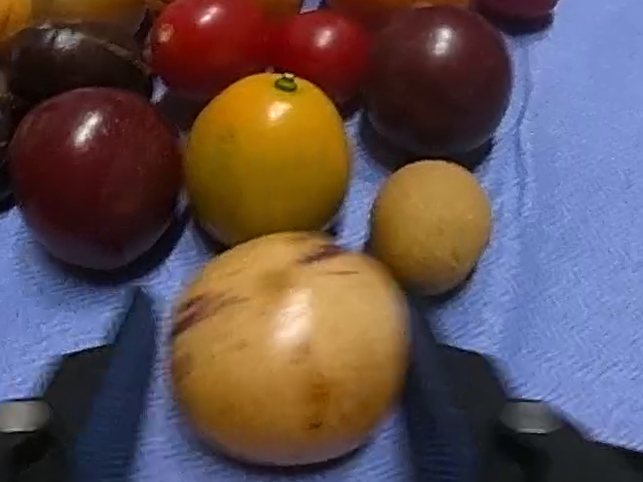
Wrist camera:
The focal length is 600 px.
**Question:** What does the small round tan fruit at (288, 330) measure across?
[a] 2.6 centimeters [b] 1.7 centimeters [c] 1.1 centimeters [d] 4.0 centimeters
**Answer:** [d] 4.0 centimeters

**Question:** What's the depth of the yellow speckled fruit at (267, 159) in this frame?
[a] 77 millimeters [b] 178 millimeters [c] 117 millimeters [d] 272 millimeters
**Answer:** [c] 117 millimeters

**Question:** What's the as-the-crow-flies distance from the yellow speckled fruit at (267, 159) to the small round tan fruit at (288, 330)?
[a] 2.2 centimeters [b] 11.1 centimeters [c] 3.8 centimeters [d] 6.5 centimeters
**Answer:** [c] 3.8 centimeters

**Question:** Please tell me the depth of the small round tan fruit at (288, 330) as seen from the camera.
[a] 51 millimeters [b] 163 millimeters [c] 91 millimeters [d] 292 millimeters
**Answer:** [c] 91 millimeters

